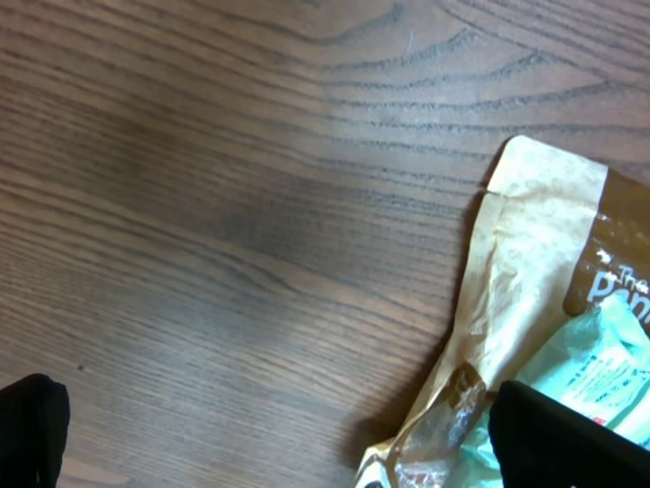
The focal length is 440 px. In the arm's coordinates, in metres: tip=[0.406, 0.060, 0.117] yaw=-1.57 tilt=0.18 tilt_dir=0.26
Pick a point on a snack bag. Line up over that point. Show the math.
Snack bag: pixel (585, 237)
Spot straight below the gripper: (282, 244)
Offset right in the picture ≈ 0.132 m
Offset up in the picture ≈ 0.012 m
Picture right, in the arm's axes = (cos(yaw), sin(yaw)) = (cos(-1.57), sin(-1.57)) = (0.001, -1.000)
Picture up, in the arm's axes = (-sin(yaw), cos(yaw)) = (1.000, 0.001)
Move = offset right * picture right + offset up * picture up = 0.132 * (0.001, -1.000) + 0.012 * (1.000, 0.001) = (0.012, -0.132) m
New position = tip + move = (0.406, 0.060) + (0.012, -0.132) = (0.418, -0.072) m
Length of the move = sqrt(0.012^2 + (-0.132)^2) = 0.133 m
Lined up to begin with (within 0.02 m)? 0.133 >= 0.02, so no
